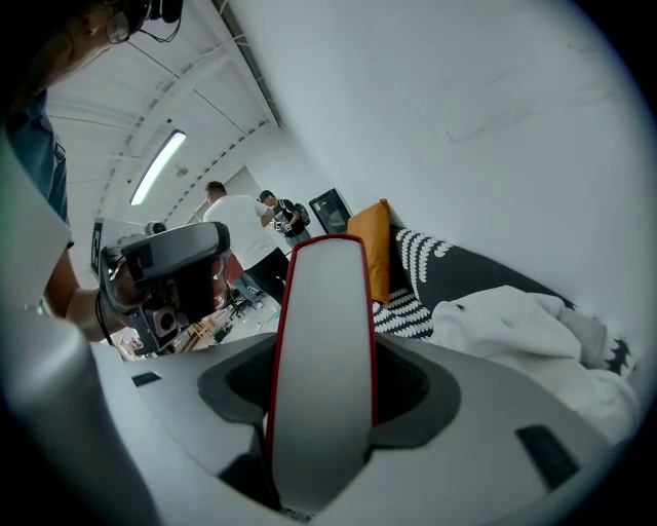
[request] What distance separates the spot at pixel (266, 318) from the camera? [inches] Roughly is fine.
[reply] It's about 85 in away.
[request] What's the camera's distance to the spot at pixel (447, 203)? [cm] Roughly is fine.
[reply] 35 cm, roughly.
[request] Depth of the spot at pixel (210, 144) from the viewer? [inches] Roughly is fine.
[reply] Approximately 69 in.
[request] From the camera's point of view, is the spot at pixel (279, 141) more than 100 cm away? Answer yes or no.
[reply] yes
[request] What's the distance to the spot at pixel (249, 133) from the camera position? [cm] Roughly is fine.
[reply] Close to 218 cm.
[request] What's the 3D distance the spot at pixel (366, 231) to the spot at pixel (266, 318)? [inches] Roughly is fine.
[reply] Close to 82 in.
